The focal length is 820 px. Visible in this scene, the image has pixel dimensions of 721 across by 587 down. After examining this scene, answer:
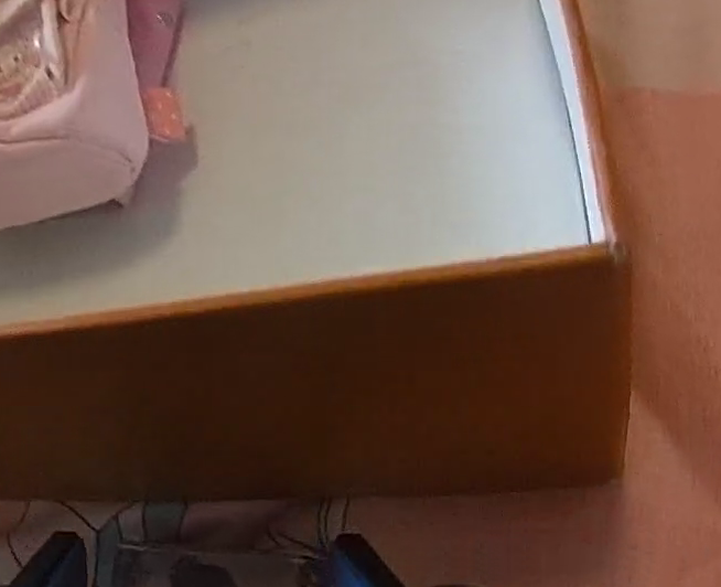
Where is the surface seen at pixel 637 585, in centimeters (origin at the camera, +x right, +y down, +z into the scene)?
(6.9, 6.8, 18.4)

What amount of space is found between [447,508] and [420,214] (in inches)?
3.47

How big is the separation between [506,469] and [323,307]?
9.4 centimetres

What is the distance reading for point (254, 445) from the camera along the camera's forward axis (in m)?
0.162

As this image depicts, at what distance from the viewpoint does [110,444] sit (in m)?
0.164

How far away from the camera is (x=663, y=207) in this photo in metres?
0.220

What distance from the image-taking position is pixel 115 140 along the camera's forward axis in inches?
9.68

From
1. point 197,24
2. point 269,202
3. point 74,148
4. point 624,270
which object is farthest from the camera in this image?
point 197,24

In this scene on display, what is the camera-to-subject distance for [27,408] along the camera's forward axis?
0.480 feet

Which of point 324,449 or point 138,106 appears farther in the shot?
point 138,106

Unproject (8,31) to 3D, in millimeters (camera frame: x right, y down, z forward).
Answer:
(-120, -95, 263)

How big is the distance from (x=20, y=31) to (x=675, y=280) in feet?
0.733

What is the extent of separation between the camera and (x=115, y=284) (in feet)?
0.886

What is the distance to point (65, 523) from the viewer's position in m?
0.232

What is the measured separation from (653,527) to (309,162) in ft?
0.507

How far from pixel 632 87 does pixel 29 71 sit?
0.631ft

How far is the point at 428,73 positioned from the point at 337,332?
176 mm

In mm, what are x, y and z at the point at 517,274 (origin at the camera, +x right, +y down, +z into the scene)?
(20, -3, 103)

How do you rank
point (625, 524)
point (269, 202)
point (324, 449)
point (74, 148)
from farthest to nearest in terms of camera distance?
point (269, 202) > point (74, 148) > point (625, 524) > point (324, 449)

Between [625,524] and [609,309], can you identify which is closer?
[609,309]

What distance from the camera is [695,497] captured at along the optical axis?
0.190 metres

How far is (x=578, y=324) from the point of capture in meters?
0.112
